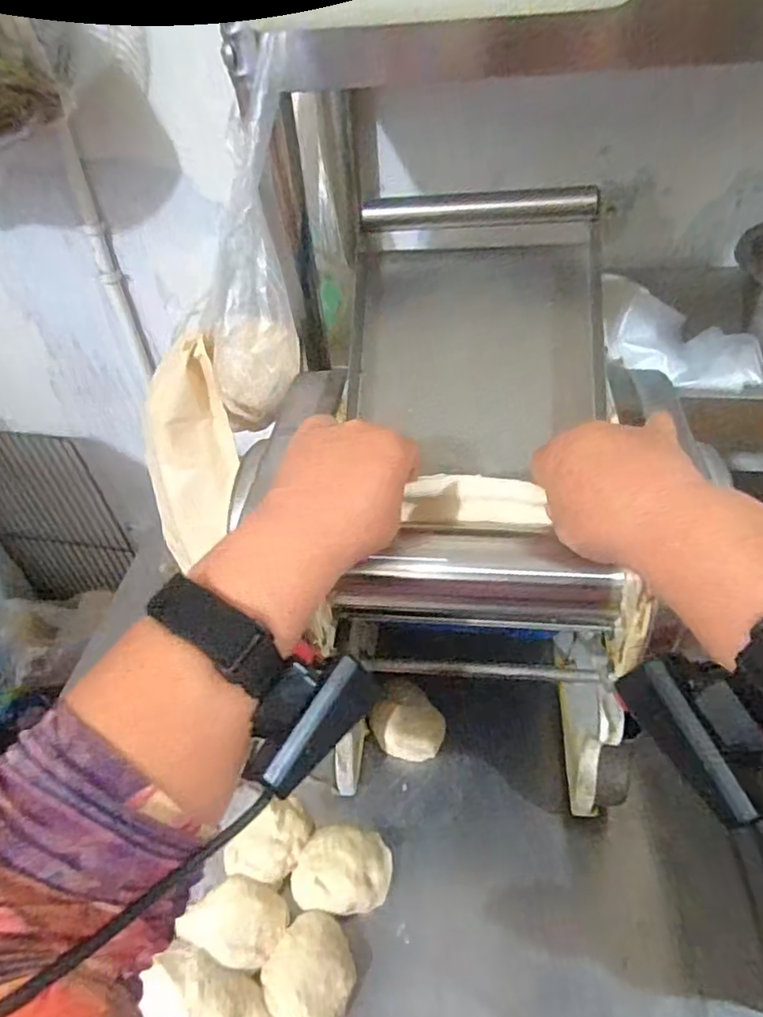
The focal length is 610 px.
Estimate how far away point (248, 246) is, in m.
0.415
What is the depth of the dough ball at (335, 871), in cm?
53.2
